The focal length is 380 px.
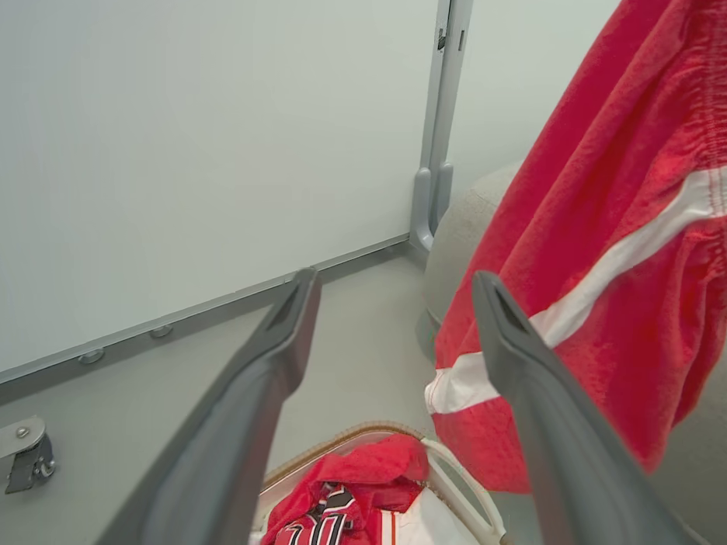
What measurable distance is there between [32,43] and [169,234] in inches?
10.67

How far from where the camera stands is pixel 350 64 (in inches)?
23.22

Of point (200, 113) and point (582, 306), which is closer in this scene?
point (582, 306)

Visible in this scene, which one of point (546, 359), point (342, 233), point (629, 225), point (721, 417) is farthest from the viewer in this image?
point (342, 233)

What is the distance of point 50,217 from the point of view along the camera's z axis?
480 mm

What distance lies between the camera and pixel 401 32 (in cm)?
60.9

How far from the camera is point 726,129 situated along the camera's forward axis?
0.446 feet

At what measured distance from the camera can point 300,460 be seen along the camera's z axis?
1.293ft

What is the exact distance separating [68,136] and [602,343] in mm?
574

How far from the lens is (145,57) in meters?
0.45

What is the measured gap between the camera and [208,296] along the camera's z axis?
675 mm

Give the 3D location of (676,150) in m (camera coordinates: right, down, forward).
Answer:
(0.135, -0.053, 0.149)

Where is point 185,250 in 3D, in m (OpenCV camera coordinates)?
(-0.281, -0.036, 0.607)

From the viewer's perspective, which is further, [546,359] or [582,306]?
[582,306]

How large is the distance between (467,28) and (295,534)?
0.82m

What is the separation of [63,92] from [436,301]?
0.55 m

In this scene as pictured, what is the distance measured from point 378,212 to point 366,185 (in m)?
0.08

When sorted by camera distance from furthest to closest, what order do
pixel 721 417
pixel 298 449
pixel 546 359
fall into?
1. pixel 298 449
2. pixel 721 417
3. pixel 546 359

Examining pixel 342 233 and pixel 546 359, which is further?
pixel 342 233

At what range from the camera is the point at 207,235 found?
24.17 inches

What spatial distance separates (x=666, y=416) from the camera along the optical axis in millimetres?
176

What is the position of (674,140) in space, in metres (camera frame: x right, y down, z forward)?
(0.134, -0.057, 0.149)

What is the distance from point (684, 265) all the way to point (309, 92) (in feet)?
1.81
